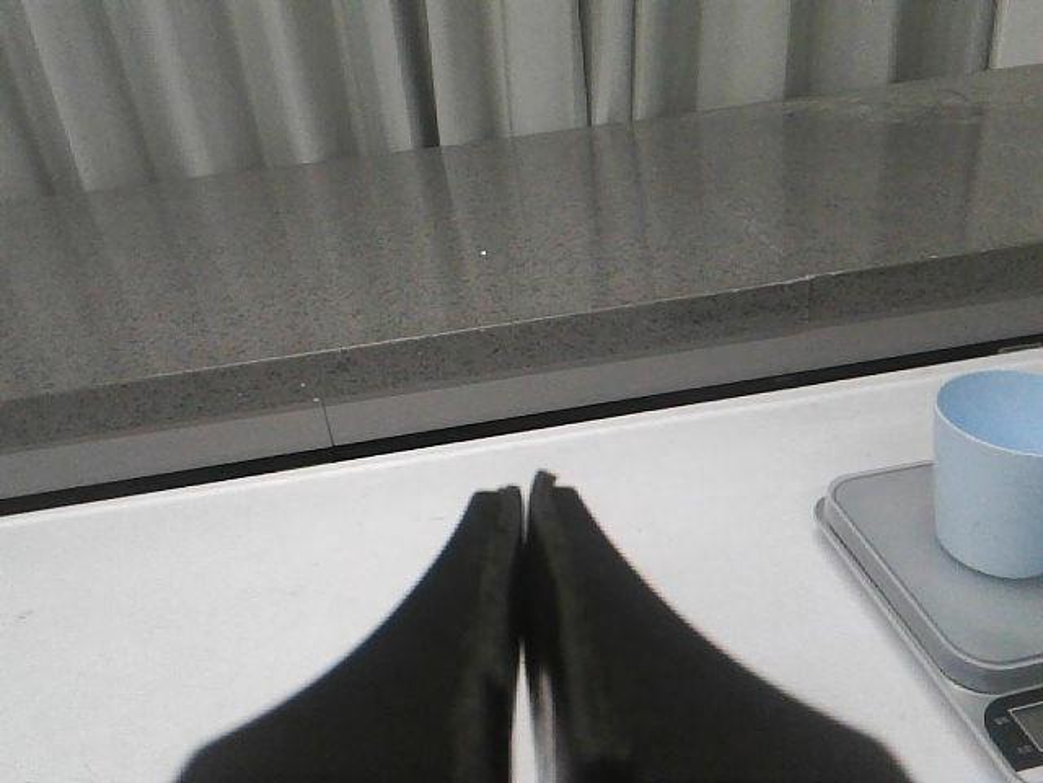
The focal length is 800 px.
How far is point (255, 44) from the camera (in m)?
1.081
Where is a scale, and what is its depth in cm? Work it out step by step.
Location: (972, 627)
Edge pixels: (913, 650), (1007, 579)
Apparent span = √((1007 - 913)² + (650 - 579)²) = 118 px
True span ≈ 5.8 cm
Depth = focal length × true span / apparent span = 800 × 5.8 / 118 = 39.3 cm
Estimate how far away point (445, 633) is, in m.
0.079
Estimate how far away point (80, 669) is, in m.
0.457
